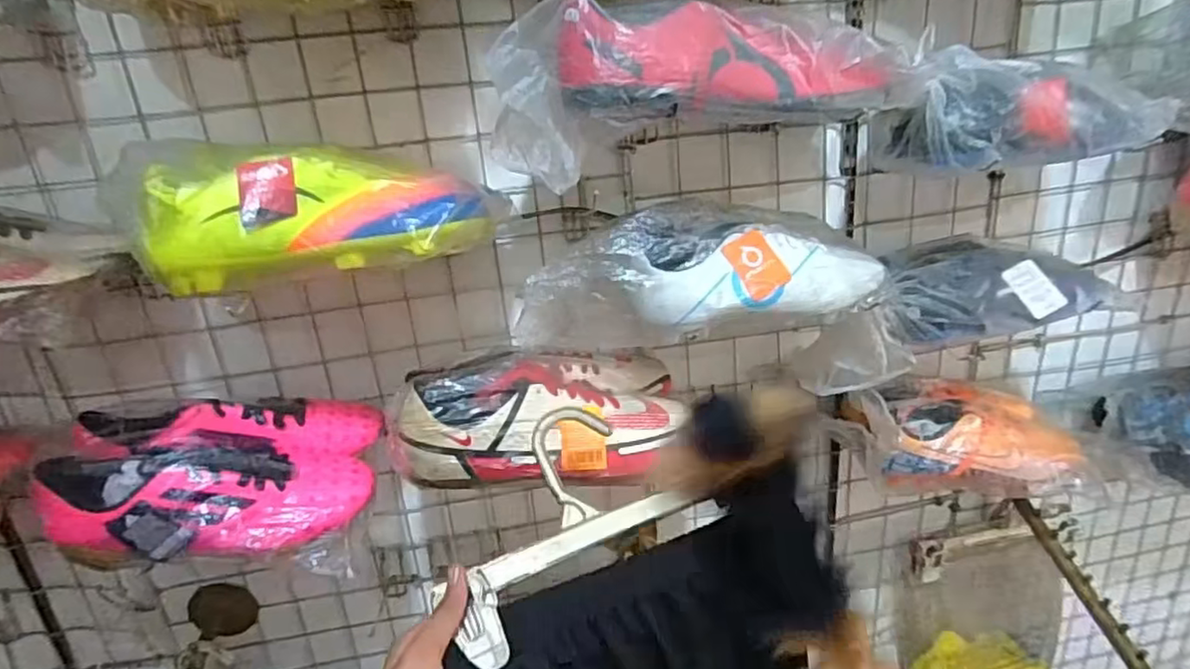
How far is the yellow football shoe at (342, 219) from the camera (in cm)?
49.4
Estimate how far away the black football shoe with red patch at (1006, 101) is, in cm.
59.1
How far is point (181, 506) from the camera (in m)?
0.509
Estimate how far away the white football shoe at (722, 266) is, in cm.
60.1
